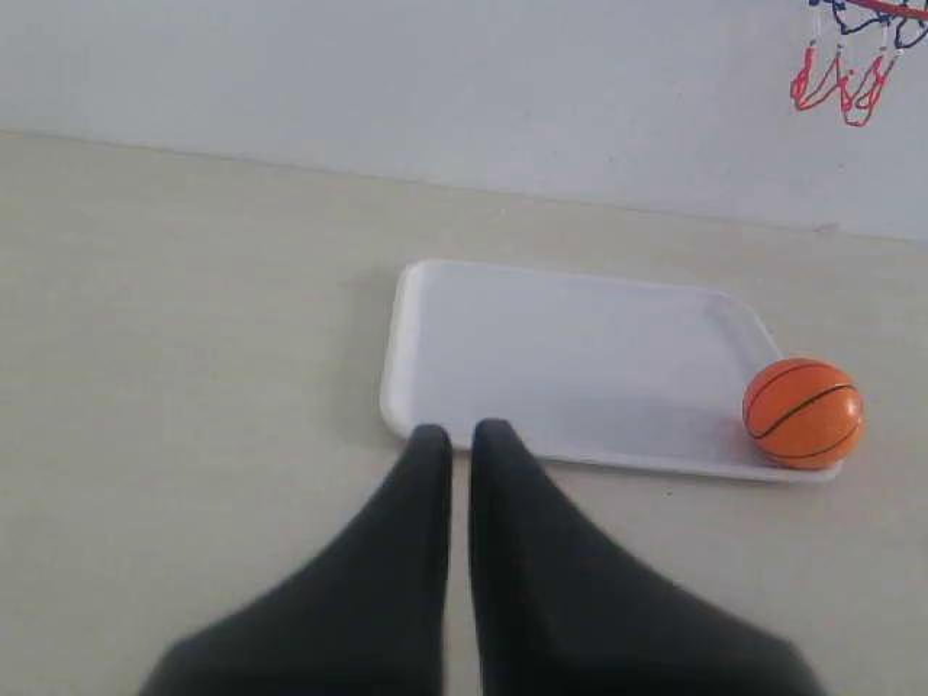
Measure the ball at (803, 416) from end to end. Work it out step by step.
Real size ≈ 5.8 cm
Edges: (803, 358), (803, 469)
Size in the image = 469 − 358 = 111 px
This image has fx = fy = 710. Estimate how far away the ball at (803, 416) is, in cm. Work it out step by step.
Distance = focal length × real size / size in the image = 710 × 5.8 / 111 = 37.1 cm
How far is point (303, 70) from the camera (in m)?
0.631
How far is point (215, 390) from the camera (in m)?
0.402
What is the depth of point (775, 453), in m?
0.384
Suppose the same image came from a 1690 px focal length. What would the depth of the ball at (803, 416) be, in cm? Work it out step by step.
Distance = focal length × real size / size in the image = 1690 × 5.8 / 111 = 88.3 cm
